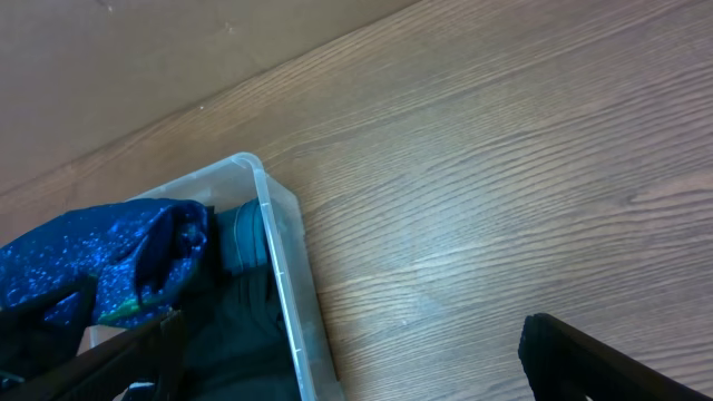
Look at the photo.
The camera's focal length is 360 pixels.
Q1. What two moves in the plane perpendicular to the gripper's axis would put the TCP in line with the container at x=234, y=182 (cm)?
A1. Left: 15.6 cm; down: 10.3 cm.

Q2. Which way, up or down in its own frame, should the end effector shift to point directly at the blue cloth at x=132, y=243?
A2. Down.

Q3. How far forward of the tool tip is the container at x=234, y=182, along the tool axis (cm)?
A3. 36.2 cm.

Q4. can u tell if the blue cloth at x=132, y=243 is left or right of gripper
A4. Left.

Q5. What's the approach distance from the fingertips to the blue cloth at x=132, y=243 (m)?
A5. 0.238 m.

